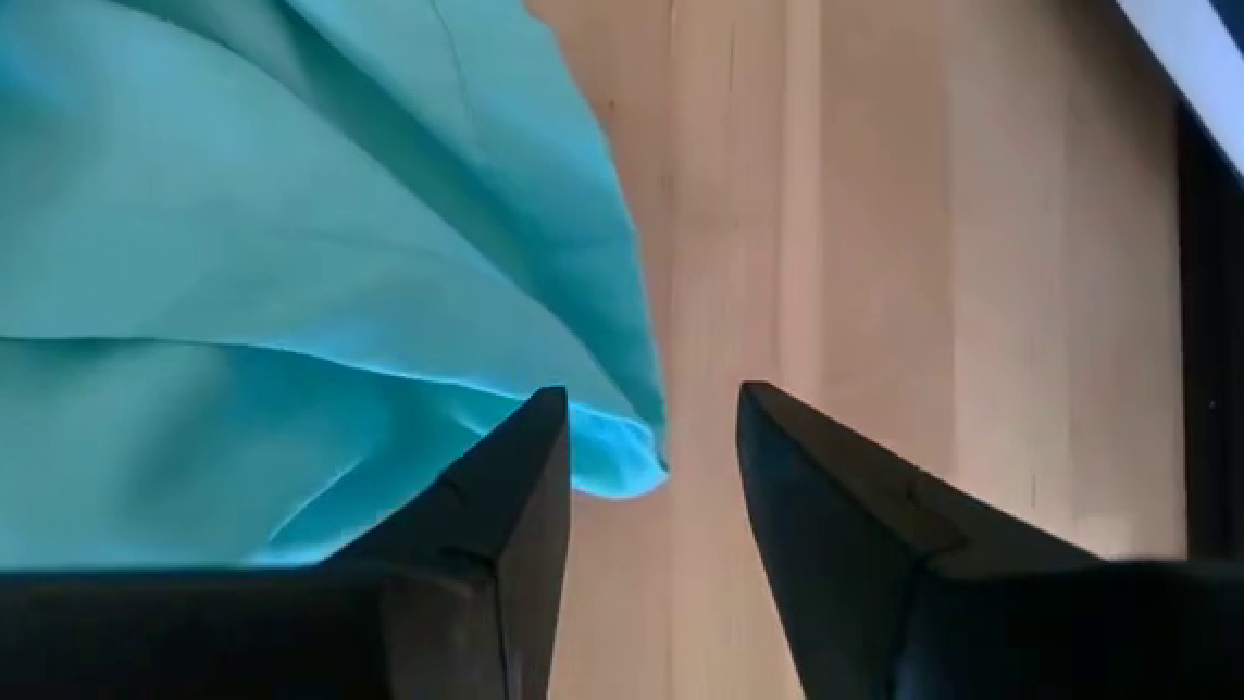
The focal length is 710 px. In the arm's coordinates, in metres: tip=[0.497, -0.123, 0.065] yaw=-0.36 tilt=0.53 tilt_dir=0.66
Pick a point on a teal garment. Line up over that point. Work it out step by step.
Teal garment: pixel (264, 251)
Where the gripper would land: (546, 407)
Offset right in the image ~ -0.065 m
Offset up in the image ~ 0.034 m
Image right, in the arm's axes = (cos(yaw), sin(yaw)) = (cos(-0.36), sin(-0.36)) = (0.936, -0.352)
Image up, in the arm's axes = (-sin(yaw), cos(yaw)) = (0.352, 0.936)
Move = offset right * image right + offset up * image up = -0.065 * (0.936, -0.352) + 0.034 * (0.352, 0.936) = (-0.049, 0.055) m
Goal = tip + move = (0.497, -0.123) + (-0.049, 0.055) = (0.448, -0.068) m
Length of the move = sqrt((-0.049)**2 + 0.055**2) = 0.074 m
Lined up before moving (within 0.02 m)? 0.074 >= 0.02, so no
